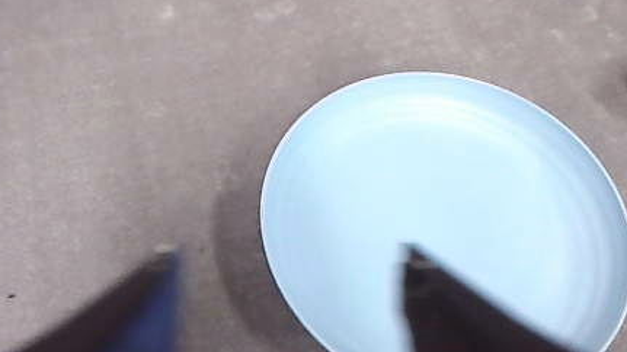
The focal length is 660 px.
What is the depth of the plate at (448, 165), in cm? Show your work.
Real size ≈ 20.3 cm
Edge pixels: (270, 266), (615, 189)
Size in the image = sqrt((615 - 270)^2 + (266 - 189)^2) = 353 px
Depth = focal length * real size / size in the image = 660 * 20.3 / 353 = 38.0 cm
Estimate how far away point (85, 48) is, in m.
0.461
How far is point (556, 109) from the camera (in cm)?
44.2
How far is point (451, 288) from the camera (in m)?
0.109
